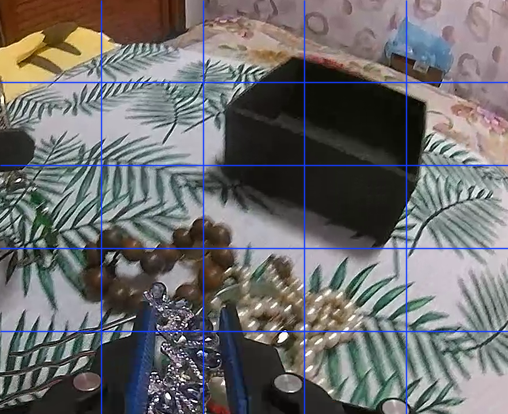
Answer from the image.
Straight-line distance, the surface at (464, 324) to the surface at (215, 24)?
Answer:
55.5 inches.
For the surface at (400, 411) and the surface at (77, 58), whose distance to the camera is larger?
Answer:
The surface at (77, 58).
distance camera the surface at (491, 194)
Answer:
11.4 inches.
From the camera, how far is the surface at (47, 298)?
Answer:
6.8 inches.
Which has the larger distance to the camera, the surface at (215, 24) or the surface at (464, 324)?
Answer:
The surface at (215, 24).
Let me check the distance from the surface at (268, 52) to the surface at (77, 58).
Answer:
30.3 inches.
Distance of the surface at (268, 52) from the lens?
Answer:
47.9 inches.
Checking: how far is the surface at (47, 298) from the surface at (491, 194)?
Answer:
14.8 inches.
